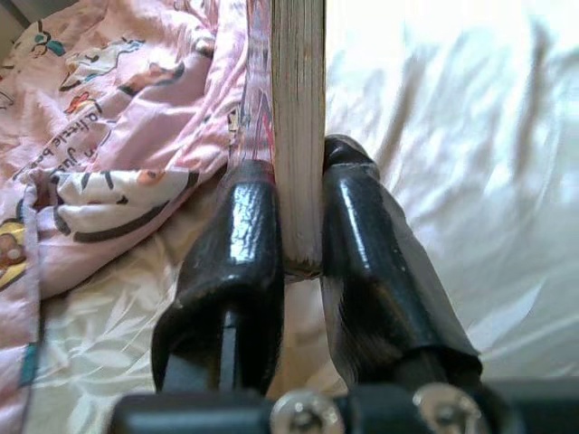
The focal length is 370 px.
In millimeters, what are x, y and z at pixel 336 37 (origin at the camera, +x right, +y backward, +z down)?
(73, -516, -256)

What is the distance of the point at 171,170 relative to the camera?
34.5 centimetres

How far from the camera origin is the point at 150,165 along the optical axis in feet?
1.335

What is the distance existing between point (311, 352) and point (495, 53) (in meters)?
0.358

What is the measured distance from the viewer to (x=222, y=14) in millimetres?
582

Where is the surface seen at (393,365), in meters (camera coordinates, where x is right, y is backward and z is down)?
(0.021, -0.069, 0.029)

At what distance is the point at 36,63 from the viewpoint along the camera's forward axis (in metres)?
0.863

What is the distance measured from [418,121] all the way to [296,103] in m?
0.319

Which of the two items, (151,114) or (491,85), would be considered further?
(151,114)

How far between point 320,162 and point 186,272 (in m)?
0.035

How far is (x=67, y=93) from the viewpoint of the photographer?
27.22 inches

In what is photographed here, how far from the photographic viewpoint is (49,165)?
1.454 feet

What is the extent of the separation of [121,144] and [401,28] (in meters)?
0.383

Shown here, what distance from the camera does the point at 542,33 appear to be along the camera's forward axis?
1.221ft

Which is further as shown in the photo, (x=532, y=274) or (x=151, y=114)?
(x=151, y=114)

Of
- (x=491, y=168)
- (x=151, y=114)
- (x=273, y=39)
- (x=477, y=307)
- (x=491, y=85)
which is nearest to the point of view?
(x=273, y=39)

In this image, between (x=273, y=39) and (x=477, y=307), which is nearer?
(x=273, y=39)

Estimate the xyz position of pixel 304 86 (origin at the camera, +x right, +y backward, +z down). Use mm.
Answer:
(4, -72, -26)

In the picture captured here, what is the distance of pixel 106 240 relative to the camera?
0.350 m

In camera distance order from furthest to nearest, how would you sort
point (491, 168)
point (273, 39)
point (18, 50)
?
1. point (18, 50)
2. point (491, 168)
3. point (273, 39)

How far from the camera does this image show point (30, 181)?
1.282 ft

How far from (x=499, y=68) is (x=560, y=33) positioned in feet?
0.242

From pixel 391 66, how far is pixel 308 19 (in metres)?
0.399
